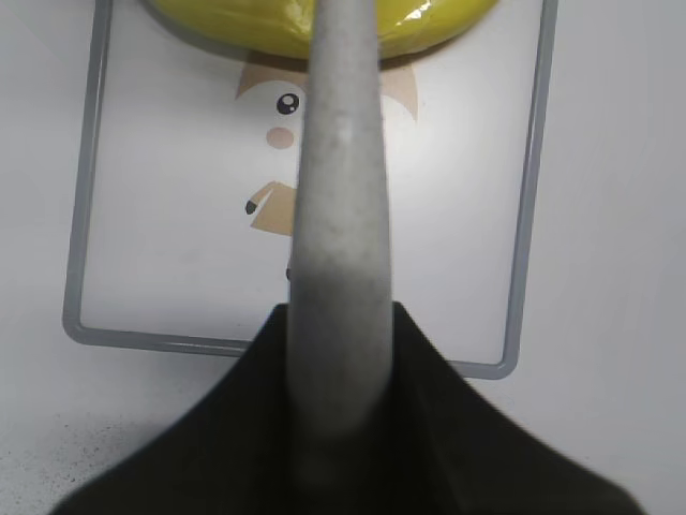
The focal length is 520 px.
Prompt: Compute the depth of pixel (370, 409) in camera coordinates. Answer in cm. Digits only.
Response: 9.0

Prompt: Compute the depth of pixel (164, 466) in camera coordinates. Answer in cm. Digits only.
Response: 6.3

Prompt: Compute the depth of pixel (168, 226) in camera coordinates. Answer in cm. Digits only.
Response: 25.4

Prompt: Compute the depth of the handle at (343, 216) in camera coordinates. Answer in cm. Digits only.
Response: 8.9

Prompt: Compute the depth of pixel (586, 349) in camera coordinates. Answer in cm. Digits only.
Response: 26.7

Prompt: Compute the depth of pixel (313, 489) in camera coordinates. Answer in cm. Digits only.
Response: 9.0

